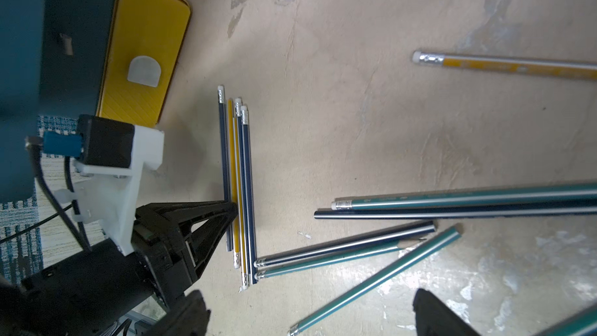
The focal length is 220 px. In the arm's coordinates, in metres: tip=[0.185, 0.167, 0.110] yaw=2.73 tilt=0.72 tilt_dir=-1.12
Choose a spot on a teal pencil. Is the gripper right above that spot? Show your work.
Teal pencil: pixel (372, 280)
Where the gripper would land: (377, 247)
Gap right in the picture ≈ -0.005 m
Gap up in the picture ≈ -0.027 m
Picture right, in the arm's axes = (cos(yaw), sin(yaw)) = (cos(2.73), sin(2.73)) = (-0.916, 0.400)
Picture up, in the arm's axes = (-sin(yaw), cos(yaw)) = (-0.400, -0.916)
Move = gap right × picture right + gap up × picture up = -0.005 × (-0.916, 0.400) + (-0.027) × (-0.400, -0.916) = (0.015, 0.023) m
Goal = tip + move = (0.185, 0.167) + (0.015, 0.023) = (0.200, 0.190) m
Distance to move = √(0.015² + 0.023²) = 0.027 m
Lined up (within 0.02 m)? 0.027 ≥ 0.02, so no
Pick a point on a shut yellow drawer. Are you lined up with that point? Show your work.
Shut yellow drawer: pixel (141, 52)
Where the gripper would land: (377, 247)
Gap right in the picture ≈ -0.287 m
Gap up in the picture ≈ 0.195 m
Picture right, in the arm's axes = (cos(yaw), sin(yaw)) = (cos(2.73), sin(2.73)) = (-0.916, 0.400)
Picture up, in the arm's axes = (-sin(yaw), cos(yaw)) = (-0.400, -0.916)
Move = gap right × picture right + gap up × picture up = -0.287 × (-0.916, 0.400) + 0.195 × (-0.400, -0.916) = (0.185, -0.293) m
Goal = tip + move = (0.185, 0.167) + (0.185, -0.293) = (0.370, -0.126) m
Distance to move = √(0.185² + (-0.293)²) = 0.347 m
Lined up (within 0.02 m)? 0.347 ≥ 0.02, so no
